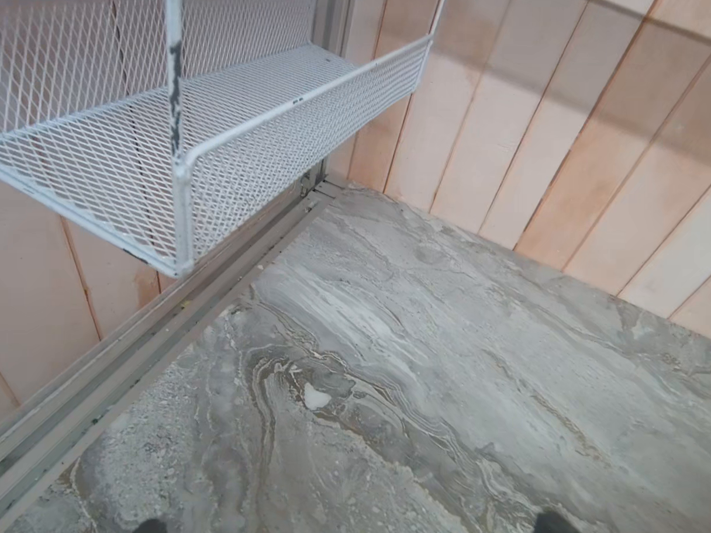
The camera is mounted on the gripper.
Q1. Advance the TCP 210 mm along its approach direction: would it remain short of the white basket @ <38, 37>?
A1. no

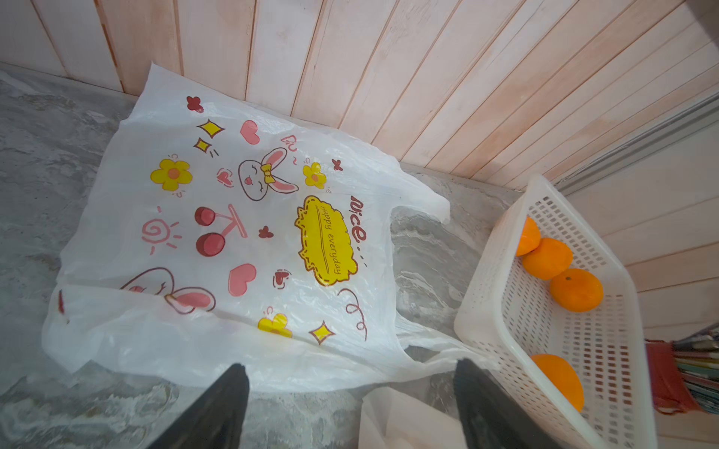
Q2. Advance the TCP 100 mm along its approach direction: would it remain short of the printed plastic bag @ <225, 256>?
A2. yes

